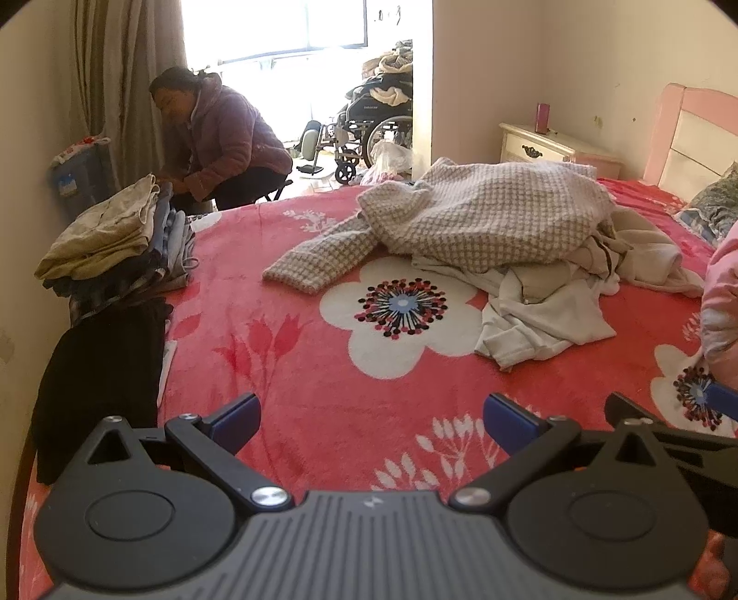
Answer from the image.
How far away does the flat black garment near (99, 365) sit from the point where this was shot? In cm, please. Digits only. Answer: 30.8
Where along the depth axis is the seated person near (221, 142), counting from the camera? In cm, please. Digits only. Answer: 108.9
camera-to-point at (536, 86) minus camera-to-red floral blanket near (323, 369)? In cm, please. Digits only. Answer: 120.1
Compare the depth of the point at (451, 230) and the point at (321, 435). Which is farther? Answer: point at (451, 230)
